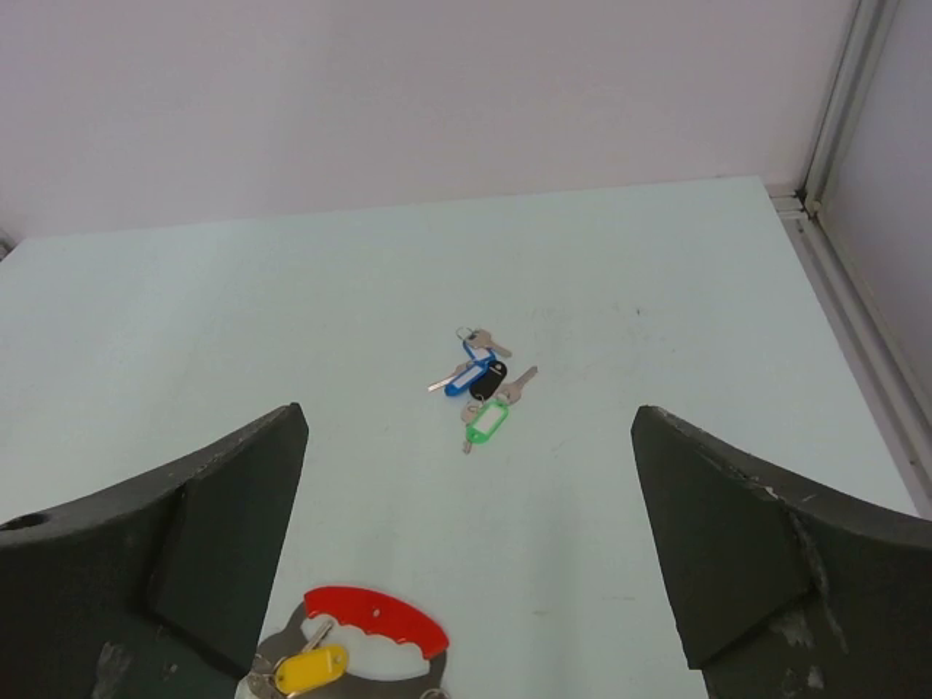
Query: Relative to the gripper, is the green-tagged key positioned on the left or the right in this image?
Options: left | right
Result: right
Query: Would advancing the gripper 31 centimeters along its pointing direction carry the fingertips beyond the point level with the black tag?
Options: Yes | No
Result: Yes
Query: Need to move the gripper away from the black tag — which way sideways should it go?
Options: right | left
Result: left
